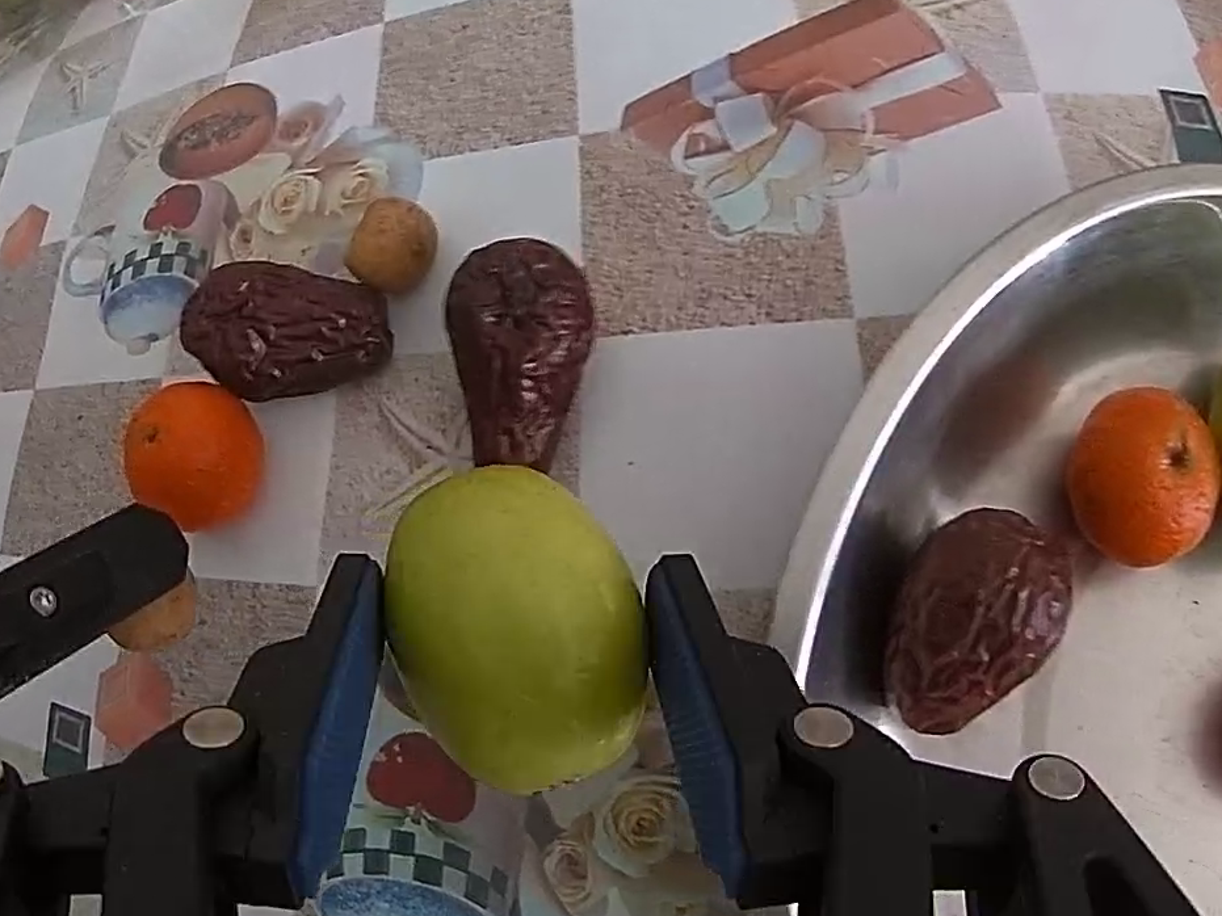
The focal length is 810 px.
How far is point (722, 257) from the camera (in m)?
0.192
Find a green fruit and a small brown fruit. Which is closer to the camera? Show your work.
Green fruit: pixel (513, 608), depth ≈ 10.8 cm
Small brown fruit: pixel (390, 253), depth ≈ 20.2 cm
Comparison: 10.8 < 20.2
Closer to the camera: green fruit
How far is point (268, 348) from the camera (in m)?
0.195
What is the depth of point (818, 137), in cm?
19.2
